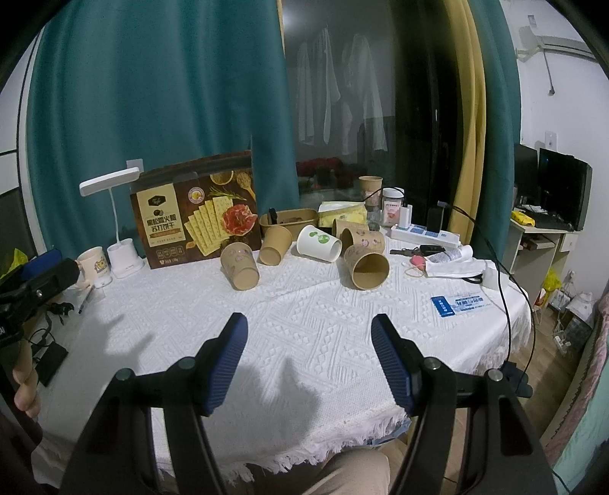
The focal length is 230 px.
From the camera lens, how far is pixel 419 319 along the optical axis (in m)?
0.35

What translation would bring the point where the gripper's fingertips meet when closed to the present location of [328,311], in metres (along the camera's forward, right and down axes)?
(0.262, 0.033, 0.061)

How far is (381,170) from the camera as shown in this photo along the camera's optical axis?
1320mm

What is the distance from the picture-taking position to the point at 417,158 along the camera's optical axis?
3.557 ft

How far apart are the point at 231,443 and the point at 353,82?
5.536 feet

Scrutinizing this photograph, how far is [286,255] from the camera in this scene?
0.59m

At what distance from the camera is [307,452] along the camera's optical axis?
201 millimetres

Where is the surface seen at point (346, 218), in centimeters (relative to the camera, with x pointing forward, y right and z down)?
(60.8, 10.1, -9.5)

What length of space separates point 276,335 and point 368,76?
1600 mm

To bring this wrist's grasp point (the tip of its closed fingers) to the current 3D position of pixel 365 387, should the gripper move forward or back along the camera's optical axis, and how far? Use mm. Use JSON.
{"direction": "forward", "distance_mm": 126}

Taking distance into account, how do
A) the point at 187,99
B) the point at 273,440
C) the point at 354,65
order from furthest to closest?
the point at 354,65
the point at 187,99
the point at 273,440

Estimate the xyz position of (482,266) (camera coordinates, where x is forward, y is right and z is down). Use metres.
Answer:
(0.417, 0.388, 0.026)

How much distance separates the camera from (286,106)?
0.54 m

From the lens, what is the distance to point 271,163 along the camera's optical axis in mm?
630

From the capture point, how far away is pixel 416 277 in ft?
1.49

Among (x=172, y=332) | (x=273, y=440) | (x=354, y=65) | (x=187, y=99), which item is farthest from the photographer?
(x=354, y=65)

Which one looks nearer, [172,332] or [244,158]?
[172,332]

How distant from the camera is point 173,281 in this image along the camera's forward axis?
1.635 feet

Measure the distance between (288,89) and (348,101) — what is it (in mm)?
930

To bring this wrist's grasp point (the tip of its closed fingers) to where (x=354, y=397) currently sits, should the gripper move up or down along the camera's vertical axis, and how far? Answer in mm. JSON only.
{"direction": "down", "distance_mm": 138}

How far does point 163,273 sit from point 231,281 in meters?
0.22

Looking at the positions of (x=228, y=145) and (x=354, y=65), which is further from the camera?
(x=354, y=65)

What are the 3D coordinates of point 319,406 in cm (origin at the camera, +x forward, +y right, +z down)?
(23.6, 1.3, 18.1)

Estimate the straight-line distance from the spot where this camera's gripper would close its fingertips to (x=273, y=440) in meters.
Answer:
0.19

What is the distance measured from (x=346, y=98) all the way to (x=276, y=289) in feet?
4.36

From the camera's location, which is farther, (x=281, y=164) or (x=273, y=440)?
(x=281, y=164)

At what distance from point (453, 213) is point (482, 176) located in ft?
0.80
